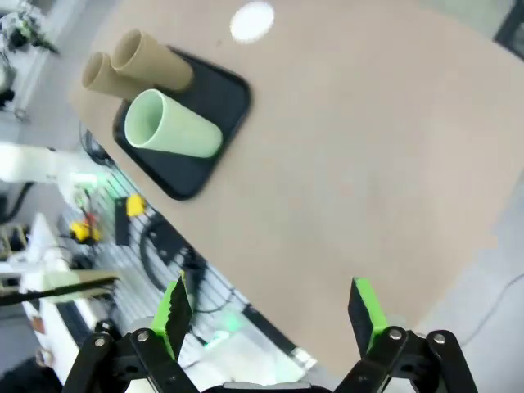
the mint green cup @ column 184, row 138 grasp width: 7.5 cm
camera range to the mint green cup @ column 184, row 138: 43.2 cm
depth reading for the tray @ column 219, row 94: 53.0 cm
